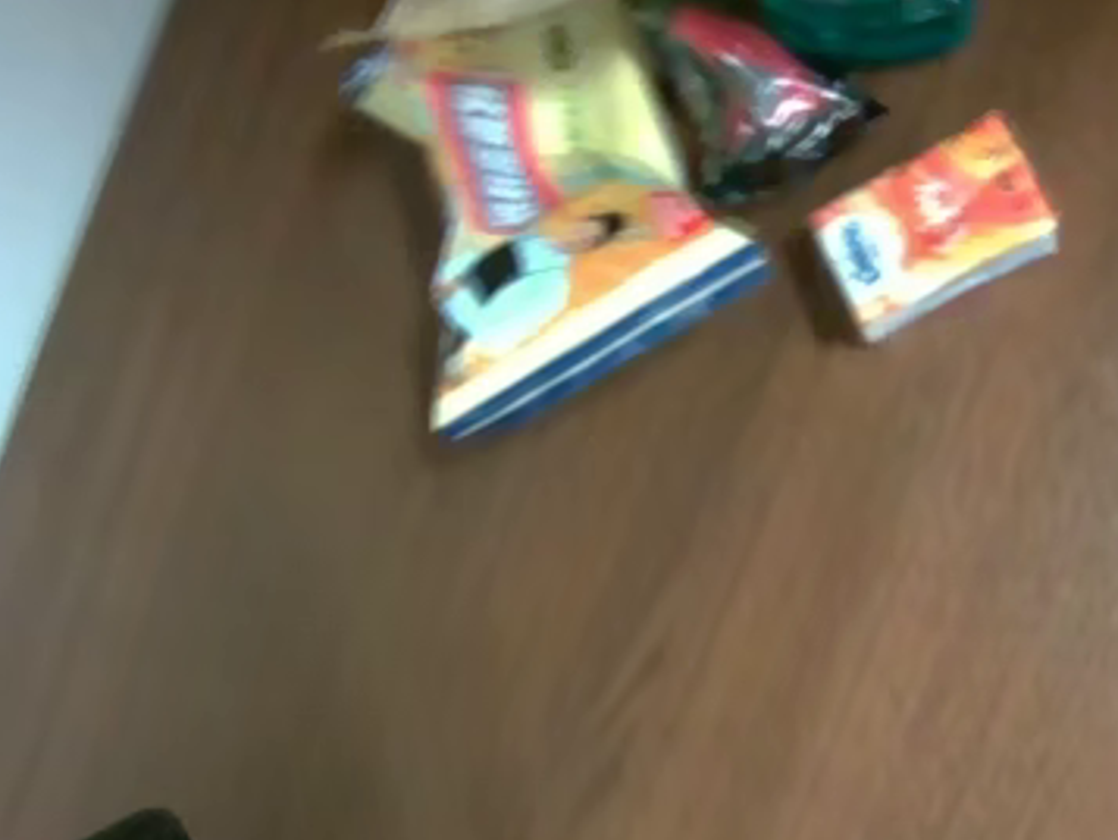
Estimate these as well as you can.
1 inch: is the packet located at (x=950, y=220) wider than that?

Yes

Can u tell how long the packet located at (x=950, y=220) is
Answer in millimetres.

74 millimetres

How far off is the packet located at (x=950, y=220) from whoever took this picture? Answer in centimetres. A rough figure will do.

36 centimetres

